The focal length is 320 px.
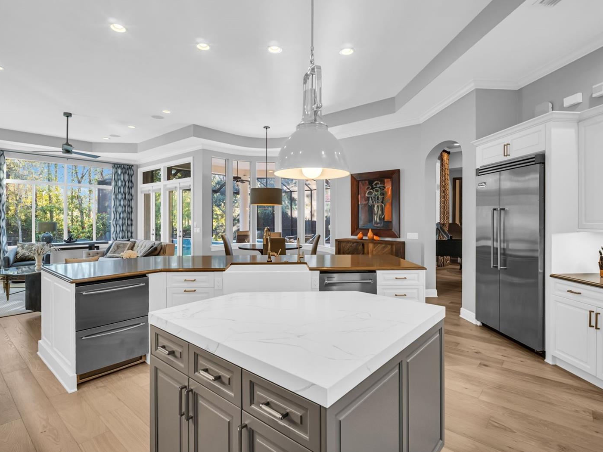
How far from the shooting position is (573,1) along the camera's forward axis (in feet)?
8.00

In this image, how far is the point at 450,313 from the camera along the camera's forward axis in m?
4.40

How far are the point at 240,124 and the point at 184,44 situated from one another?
9.39 feet

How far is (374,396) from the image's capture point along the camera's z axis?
1110 mm

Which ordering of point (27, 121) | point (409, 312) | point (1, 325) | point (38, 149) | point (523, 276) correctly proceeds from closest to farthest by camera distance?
point (409, 312) → point (523, 276) → point (1, 325) → point (27, 121) → point (38, 149)

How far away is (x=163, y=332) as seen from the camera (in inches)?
57.8

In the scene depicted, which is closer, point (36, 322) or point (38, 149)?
point (36, 322)

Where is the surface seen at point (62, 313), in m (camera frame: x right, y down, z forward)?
(-1.95, 0.71, 2.62)

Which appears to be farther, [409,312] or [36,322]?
[36,322]

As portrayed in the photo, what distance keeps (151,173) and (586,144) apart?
8.90 metres

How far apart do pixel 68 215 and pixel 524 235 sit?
955cm

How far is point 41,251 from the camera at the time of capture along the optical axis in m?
5.41

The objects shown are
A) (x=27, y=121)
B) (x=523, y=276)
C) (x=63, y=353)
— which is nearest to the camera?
(x=63, y=353)

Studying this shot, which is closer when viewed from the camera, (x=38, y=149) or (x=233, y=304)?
(x=233, y=304)

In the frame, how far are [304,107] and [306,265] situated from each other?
1.48 m

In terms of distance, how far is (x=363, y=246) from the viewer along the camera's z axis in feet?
17.9

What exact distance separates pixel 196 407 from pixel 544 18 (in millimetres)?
3673

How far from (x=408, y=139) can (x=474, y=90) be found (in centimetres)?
151

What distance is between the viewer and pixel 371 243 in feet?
17.6

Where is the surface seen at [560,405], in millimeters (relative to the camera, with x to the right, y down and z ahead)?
(1805, 1256, 2251)

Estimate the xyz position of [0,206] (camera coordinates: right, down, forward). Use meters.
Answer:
(-6.66, -0.43, 7.09)

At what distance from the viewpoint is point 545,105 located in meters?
3.17

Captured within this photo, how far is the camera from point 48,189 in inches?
311
